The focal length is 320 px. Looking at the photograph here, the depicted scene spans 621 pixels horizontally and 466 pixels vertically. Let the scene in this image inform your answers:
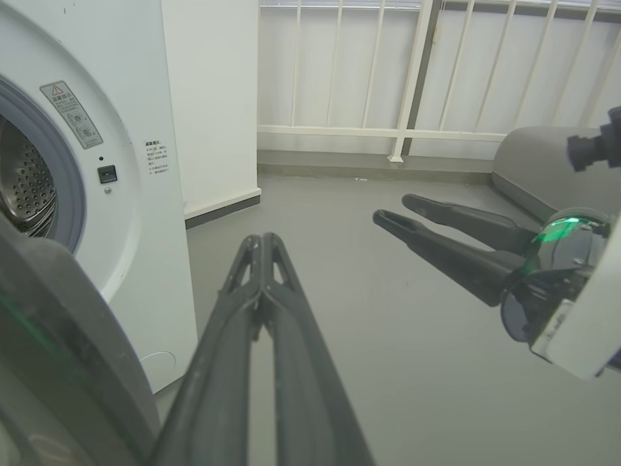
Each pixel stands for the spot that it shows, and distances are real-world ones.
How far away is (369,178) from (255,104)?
0.807m

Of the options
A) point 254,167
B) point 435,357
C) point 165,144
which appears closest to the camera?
point 165,144

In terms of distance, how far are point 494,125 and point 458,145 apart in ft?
0.630

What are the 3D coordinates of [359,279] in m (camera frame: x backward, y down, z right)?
(-1.037, 0.146, 0.149)

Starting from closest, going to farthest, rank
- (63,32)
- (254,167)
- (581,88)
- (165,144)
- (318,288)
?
1. (63,32)
2. (165,144)
3. (318,288)
4. (254,167)
5. (581,88)

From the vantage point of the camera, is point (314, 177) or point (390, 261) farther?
point (314, 177)

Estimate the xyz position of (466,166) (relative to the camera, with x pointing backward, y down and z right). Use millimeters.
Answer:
(-1860, -367, 853)

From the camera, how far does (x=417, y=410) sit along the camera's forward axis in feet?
2.254

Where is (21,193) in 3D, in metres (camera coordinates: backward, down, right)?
(-0.612, -0.087, -0.634)

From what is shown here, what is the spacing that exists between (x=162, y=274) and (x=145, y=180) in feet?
0.544

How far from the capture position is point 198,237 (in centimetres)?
114.6

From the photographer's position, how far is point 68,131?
1.124 ft

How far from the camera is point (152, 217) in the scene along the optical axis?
44.9cm

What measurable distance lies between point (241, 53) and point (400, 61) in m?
0.927

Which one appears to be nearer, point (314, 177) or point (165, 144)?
point (165, 144)

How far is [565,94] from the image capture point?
5.547ft

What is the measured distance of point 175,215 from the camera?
0.477m

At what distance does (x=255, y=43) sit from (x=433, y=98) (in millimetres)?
1059

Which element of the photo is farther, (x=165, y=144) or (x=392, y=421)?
(x=392, y=421)

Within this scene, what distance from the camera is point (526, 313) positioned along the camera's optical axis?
0.173 meters

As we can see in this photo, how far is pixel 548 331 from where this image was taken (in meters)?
0.159

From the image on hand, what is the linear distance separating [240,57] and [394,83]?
93.9 centimetres

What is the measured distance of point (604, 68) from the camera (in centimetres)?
160.9
